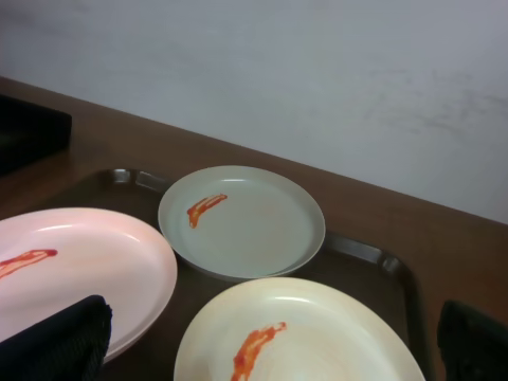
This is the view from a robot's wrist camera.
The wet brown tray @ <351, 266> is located 0.324 m from the end effector's fingertips.
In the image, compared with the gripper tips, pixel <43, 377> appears lower.
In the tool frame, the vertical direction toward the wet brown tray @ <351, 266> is down.
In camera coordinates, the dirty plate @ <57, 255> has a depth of 0.319 m.
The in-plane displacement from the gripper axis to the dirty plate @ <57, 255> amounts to 0.202 m left and 0.118 m down.
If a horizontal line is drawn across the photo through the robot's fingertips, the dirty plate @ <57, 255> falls above it.
